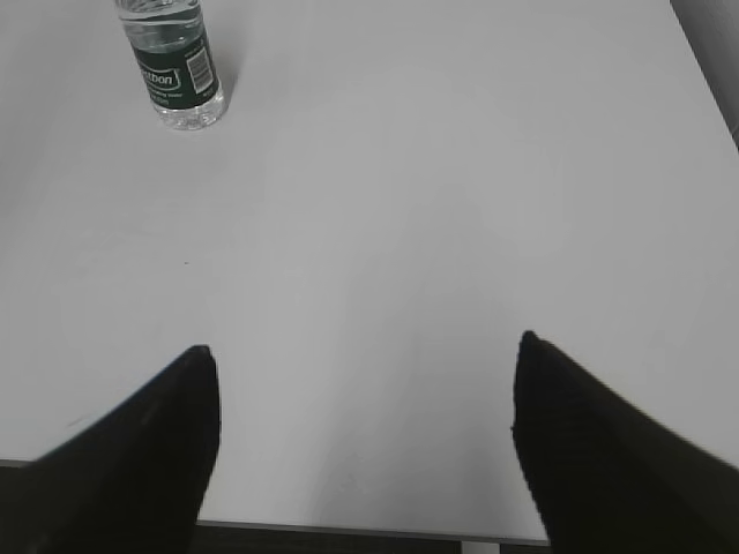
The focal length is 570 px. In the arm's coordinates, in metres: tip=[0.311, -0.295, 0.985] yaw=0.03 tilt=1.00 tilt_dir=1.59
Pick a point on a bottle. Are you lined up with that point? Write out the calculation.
Bottle: at (174, 64)
Going straight down, the gripper lands at: (357, 524)
Gap right in the image ≈ -0.134 m
Gap up in the image ≈ 0.311 m
Image right, in the arm's axes = (cos(yaw), sin(yaw)) = (cos(0.03), sin(0.03)) = (1.000, 0.030)
Image up, in the arm's axes = (-sin(yaw), cos(yaw)) = (-0.030, 1.000)
Move = gap right · image right + gap up · image up = -0.134 · (1.000, 0.030) + 0.311 · (-0.030, 1.000) = (-0.143, 0.307) m
Target = tip + move = (0.311, -0.295) + (-0.143, 0.307) = (0.168, 0.012) m
Length of the move = √((-0.143)² + 0.307²) = 0.339 m
Lined up (within 0.02 m)? 0.339 ≥ 0.02, so no
